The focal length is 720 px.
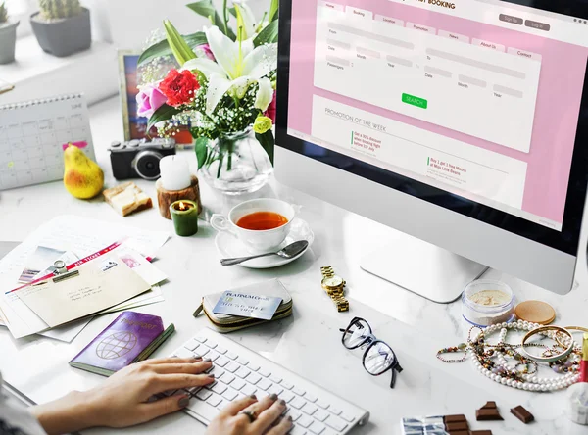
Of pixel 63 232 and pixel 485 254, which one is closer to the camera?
pixel 485 254

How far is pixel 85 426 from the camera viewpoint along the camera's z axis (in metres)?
1.00

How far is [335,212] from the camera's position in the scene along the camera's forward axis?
149cm

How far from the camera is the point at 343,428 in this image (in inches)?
38.3

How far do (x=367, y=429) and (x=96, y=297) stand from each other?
0.54 metres

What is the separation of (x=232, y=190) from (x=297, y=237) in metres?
0.22

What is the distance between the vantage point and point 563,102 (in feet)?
3.12

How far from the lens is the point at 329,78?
120 cm

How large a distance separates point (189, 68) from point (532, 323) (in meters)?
0.79

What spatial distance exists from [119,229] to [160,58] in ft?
1.45

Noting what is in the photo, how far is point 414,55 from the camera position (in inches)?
42.4

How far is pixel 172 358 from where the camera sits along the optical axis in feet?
3.58

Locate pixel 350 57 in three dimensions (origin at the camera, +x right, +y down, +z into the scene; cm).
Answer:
(9, -26, 116)

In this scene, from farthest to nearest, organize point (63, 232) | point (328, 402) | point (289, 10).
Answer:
point (63, 232), point (289, 10), point (328, 402)

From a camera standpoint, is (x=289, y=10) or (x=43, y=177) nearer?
(x=289, y=10)

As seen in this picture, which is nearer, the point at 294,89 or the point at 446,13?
the point at 446,13

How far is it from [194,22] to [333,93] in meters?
1.09

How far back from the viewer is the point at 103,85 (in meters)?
2.01

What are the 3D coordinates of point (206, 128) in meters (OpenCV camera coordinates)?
(-0.18, -0.18, 1.47)

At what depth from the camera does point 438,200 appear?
114 cm

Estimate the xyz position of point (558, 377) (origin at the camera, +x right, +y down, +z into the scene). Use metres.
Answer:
(0.39, 0.24, 1.07)

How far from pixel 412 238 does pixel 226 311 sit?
41 cm

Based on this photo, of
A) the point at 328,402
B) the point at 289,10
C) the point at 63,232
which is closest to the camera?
the point at 328,402
